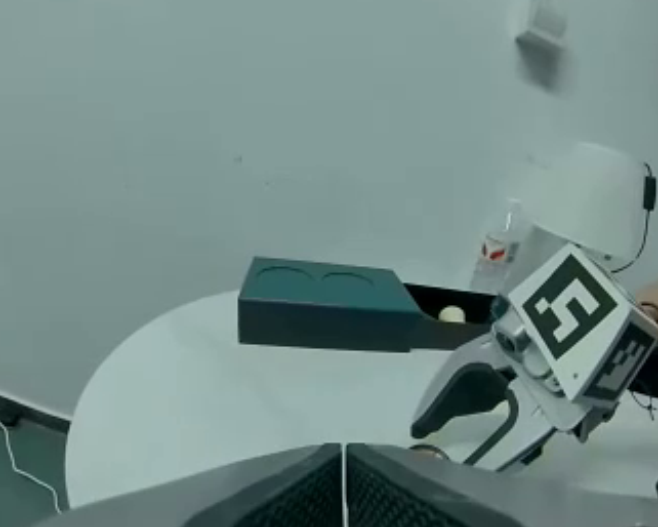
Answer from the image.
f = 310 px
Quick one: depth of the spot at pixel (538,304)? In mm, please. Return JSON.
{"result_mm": 187}
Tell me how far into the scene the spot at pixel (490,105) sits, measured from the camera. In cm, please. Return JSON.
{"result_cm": 53.0}
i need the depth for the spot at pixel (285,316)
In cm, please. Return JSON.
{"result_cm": 39.3}
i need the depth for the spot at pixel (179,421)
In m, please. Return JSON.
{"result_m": 0.265}
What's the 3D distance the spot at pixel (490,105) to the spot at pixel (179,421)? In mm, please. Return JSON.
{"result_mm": 703}
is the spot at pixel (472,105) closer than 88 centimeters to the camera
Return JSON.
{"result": true}
